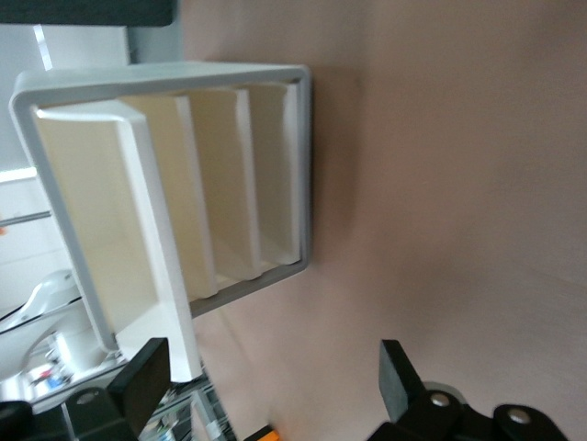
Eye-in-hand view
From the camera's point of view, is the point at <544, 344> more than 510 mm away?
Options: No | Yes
No
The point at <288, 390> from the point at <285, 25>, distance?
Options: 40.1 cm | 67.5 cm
67.5 cm
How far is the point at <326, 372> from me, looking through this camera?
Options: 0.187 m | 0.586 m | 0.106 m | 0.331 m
0.586 m
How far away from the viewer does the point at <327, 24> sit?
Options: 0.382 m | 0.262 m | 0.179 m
0.382 m
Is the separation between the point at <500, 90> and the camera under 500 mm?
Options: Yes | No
Yes
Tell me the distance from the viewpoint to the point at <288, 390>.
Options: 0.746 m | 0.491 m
0.746 m
